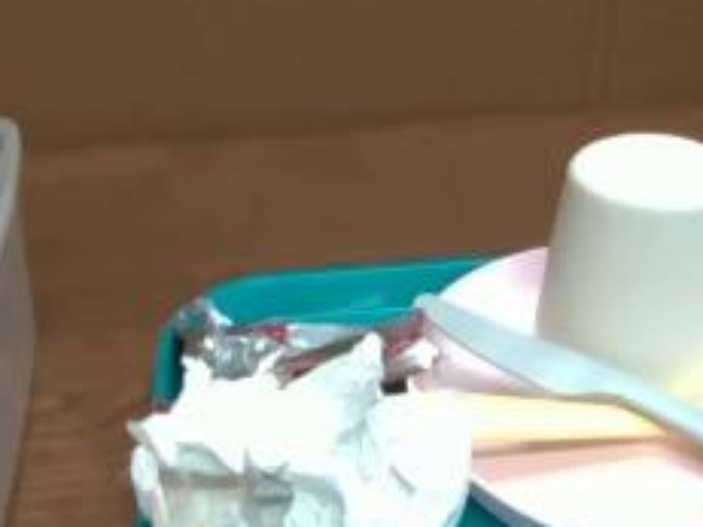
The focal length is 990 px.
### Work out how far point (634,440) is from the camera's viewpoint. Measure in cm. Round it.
33 cm.

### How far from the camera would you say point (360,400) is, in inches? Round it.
12 in.

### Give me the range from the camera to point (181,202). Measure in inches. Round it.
21 in.

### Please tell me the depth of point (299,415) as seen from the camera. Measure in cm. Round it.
29 cm.

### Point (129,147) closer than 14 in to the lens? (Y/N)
N.

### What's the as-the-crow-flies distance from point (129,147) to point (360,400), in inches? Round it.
14 in.

